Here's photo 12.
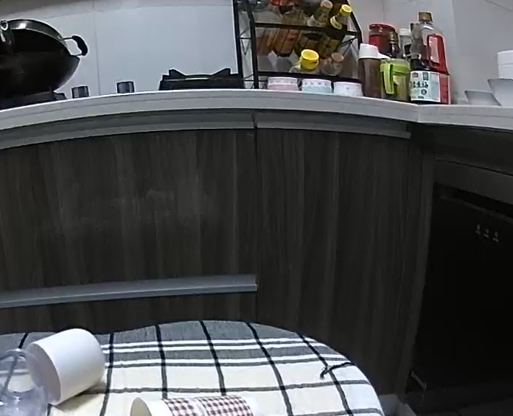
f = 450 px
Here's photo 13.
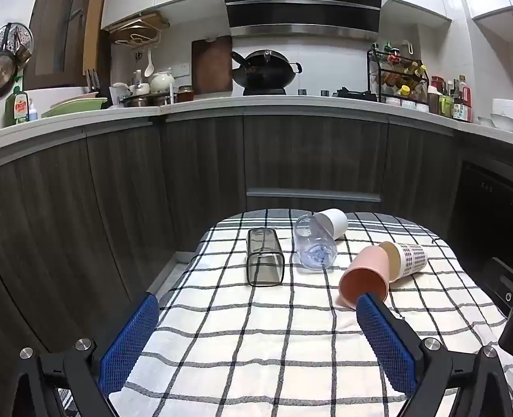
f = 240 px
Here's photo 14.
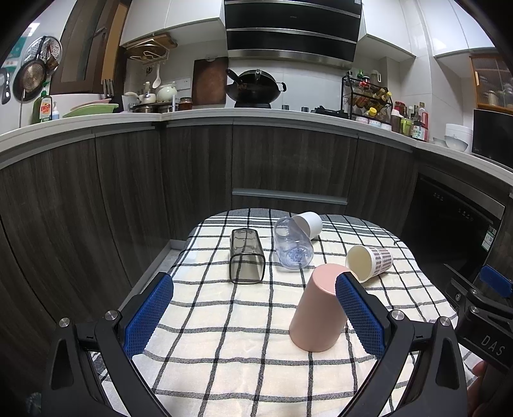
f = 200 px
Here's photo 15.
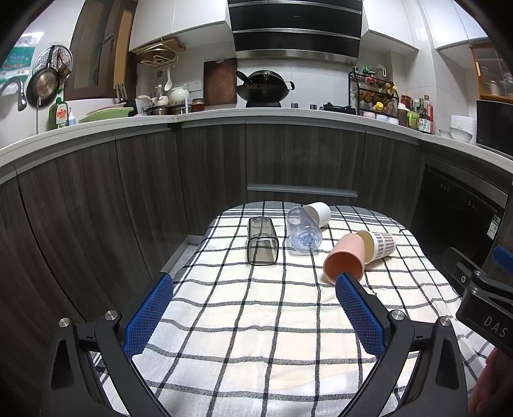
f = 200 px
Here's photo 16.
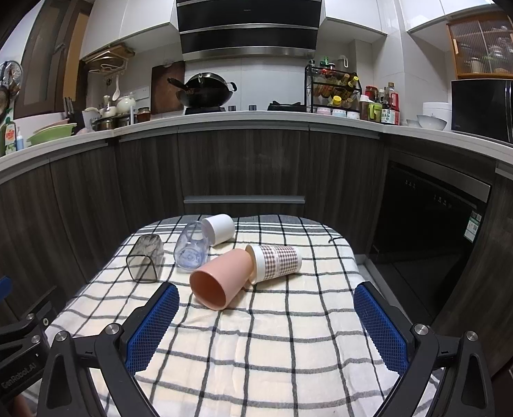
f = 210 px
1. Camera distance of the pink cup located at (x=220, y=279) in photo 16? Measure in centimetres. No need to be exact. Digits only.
29
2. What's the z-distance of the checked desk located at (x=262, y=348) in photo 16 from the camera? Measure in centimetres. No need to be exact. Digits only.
24
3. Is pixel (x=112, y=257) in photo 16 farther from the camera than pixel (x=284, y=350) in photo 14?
yes
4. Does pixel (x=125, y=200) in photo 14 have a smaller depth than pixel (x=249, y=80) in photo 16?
yes
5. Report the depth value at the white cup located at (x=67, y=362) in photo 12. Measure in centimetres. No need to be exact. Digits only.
39
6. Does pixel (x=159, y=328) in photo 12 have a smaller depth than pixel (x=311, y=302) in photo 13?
no
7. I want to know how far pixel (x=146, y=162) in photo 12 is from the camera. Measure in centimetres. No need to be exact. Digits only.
89
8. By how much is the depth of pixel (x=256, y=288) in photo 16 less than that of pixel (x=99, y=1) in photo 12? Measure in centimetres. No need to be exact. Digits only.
96
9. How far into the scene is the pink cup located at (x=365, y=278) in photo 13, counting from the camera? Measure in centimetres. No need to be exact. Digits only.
33
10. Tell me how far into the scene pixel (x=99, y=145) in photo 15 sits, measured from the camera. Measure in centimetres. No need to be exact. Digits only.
46
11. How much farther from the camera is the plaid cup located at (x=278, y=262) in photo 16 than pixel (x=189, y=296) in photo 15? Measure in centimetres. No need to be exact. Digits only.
6
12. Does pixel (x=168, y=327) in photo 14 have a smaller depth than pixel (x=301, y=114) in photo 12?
yes
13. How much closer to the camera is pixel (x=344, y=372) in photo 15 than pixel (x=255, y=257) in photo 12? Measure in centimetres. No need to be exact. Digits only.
80
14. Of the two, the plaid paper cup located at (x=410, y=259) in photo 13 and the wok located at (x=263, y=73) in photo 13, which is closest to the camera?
plaid paper cup
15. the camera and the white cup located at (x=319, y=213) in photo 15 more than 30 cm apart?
yes
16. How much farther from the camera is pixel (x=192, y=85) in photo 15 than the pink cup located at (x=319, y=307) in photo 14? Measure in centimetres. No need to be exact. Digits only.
107
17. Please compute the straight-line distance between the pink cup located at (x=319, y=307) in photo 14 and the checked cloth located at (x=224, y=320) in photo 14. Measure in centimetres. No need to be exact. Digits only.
14
